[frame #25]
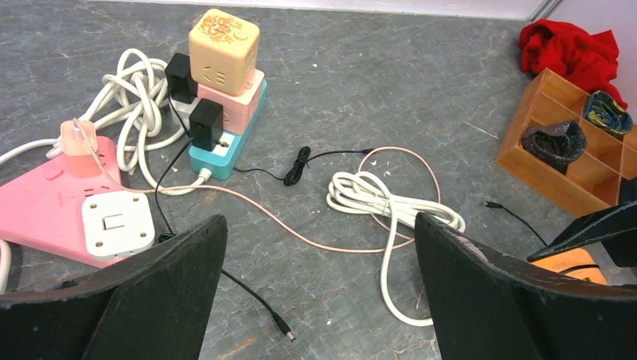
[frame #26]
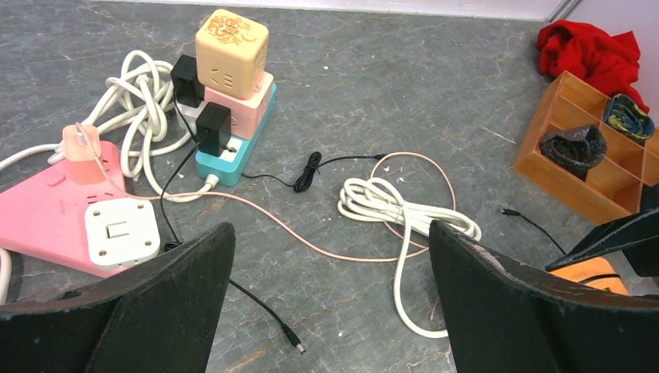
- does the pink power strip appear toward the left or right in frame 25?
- left
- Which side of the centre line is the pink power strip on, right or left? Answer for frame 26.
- left
